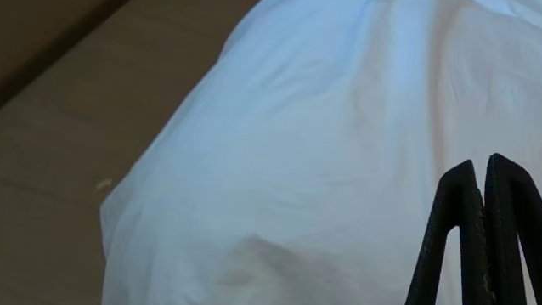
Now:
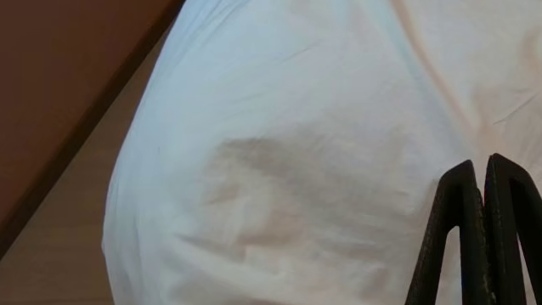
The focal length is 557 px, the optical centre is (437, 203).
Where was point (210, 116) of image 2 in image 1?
[247, 206]
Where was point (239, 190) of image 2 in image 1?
[251, 281]
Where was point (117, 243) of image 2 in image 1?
[126, 254]
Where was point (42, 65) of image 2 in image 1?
out of view
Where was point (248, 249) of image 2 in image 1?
out of view
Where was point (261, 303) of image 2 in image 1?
out of view
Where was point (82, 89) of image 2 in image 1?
out of view
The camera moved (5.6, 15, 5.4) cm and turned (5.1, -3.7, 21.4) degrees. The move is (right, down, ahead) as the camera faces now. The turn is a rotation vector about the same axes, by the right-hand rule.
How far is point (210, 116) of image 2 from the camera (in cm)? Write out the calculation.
In image 1: (247, 206)
Lens distortion: small
With the camera's turn undone = (247, 206) rotated by (-5.1, 3.7, -21.4) degrees = (307, 316)
Shift in y = 316 − 116 = 200 px
Pixels from centre = 316 − 203 = 113 px
Depth = (focal length × move down − pixels from centre × move ahead) ÷ shift = (557 × 15 − 113 × 5.4) ÷ 200 = (8355 − 610.2) ÷ 200 = 7744.8 ÷ 200 = 38.7 cm
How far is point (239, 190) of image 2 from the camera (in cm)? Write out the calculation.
In image 1: (251, 281)
Lens distortion: small
With the camera's turn undone = (251, 281) rotated by (-5.1, 3.7, -21.4) degrees = (336, 386)
Shift in y = 386 − 190 = 196 px
Pixels from centre = 386 − 203 = 183 px
Depth = (focal length × move down − pixels from centre × move ahead) ÷ shift = (557 × 15 − 183 × 5.4) ÷ 196 = (8355 − 988.2) ÷ 196 = 7366.8 ÷ 196 = 37.6 cm
